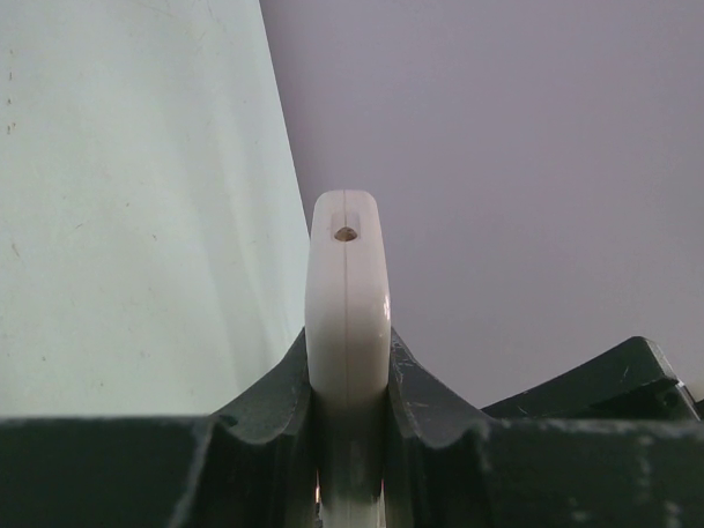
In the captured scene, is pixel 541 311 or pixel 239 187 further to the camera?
pixel 541 311

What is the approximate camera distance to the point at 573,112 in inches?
25.96

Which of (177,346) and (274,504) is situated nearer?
(274,504)

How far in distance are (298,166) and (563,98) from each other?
1.398 feet

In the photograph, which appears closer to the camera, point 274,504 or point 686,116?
point 274,504

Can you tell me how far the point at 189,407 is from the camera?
1.148 feet

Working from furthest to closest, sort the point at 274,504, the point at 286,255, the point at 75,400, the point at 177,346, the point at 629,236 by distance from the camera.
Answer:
the point at 629,236
the point at 286,255
the point at 177,346
the point at 75,400
the point at 274,504

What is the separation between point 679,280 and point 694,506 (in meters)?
0.81

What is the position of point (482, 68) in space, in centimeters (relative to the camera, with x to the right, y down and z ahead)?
(19.8, -29.6, 67.9)

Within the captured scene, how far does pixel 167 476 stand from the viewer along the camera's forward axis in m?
0.03

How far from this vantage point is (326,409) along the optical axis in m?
0.10

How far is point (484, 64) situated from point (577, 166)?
20.9 cm

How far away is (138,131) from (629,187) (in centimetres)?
66.1

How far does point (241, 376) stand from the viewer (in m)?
0.44

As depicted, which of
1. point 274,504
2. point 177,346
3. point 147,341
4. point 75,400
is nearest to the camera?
point 274,504

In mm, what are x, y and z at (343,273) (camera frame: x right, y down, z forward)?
(-2, 2, 95)

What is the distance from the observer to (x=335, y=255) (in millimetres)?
100

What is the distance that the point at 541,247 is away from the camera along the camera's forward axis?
713 millimetres

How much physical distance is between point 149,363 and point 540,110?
0.63 metres

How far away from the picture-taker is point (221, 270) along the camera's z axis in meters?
0.43

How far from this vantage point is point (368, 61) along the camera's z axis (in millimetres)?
712

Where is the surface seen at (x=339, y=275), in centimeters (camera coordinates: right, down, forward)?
(-0.3, 0.2, 9.5)
